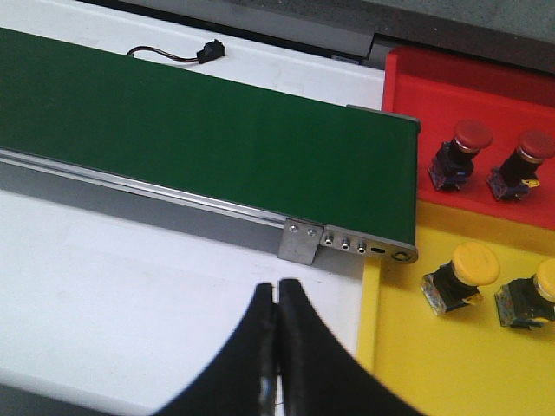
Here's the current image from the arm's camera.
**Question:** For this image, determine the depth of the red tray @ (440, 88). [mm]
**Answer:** 582 millimetres

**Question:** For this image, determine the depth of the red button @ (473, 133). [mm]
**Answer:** 426 millimetres

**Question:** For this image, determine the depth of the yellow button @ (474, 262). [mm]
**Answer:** 346 millimetres

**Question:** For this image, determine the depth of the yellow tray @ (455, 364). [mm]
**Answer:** 370 millimetres

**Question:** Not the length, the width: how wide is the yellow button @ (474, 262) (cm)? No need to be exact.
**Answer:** 4 centimetres

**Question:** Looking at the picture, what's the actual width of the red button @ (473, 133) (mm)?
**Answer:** 36 millimetres

